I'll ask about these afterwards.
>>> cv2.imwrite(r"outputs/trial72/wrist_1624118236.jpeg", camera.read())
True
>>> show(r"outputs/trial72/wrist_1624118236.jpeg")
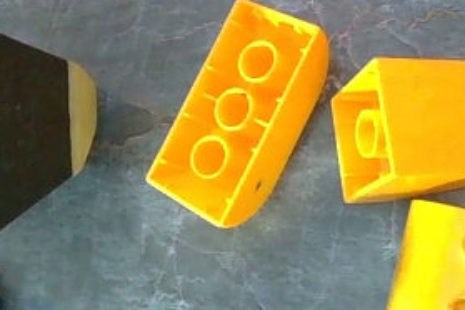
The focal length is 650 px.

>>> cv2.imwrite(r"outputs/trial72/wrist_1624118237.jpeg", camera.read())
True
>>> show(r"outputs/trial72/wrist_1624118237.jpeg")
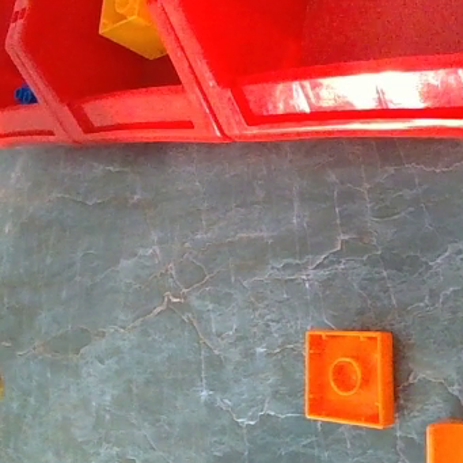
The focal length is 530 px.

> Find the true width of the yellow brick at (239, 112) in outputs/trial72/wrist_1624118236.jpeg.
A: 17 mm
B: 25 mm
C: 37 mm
C
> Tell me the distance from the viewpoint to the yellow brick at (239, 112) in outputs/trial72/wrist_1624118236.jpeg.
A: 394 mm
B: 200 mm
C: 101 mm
B
